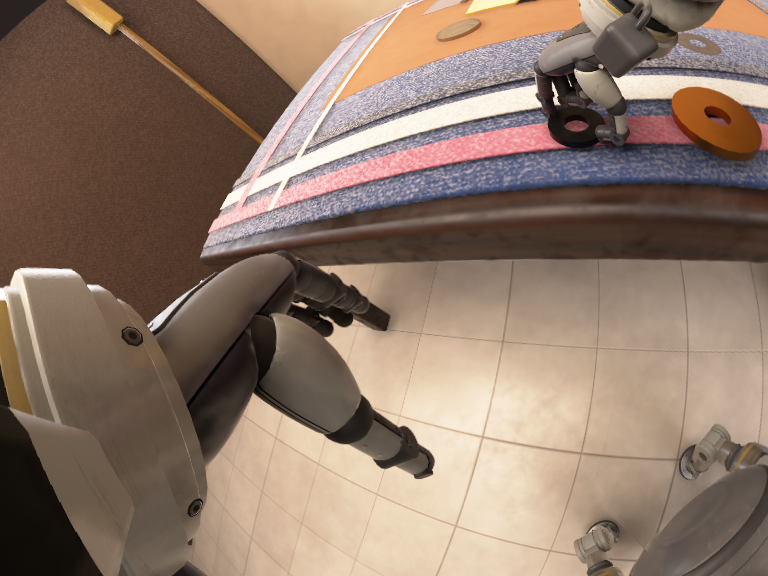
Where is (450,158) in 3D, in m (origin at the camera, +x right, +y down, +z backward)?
(0.068, -0.132, -0.287)

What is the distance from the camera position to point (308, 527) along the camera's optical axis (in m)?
0.94

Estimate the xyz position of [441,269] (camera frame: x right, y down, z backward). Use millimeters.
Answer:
(218, -70, -1141)

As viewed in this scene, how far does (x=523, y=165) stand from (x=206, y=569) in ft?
7.95

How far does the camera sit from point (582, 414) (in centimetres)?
66.3

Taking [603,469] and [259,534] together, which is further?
[259,534]

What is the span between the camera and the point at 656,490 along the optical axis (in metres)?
0.44

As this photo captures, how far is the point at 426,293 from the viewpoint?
1.13m

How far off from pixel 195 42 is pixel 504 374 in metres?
2.49

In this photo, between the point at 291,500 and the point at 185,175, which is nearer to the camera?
the point at 291,500

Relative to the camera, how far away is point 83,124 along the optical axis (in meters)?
0.85

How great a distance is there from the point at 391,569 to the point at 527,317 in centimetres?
96.8

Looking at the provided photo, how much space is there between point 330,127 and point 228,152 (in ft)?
4.95

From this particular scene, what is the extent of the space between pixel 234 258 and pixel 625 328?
1.02 meters

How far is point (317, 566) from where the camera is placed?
833 millimetres

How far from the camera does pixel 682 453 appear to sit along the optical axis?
0.43 metres

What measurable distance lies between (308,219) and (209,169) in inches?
62.80

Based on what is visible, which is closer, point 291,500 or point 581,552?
point 581,552

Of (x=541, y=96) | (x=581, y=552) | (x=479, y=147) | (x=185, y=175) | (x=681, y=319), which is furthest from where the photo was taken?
(x=185, y=175)

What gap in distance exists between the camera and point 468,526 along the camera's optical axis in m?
0.68

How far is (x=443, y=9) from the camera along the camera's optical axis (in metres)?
0.58

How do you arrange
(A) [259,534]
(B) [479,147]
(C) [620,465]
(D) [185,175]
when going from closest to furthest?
(B) [479,147], (C) [620,465], (A) [259,534], (D) [185,175]

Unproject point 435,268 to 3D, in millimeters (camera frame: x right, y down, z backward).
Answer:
(198, -75, -1158)
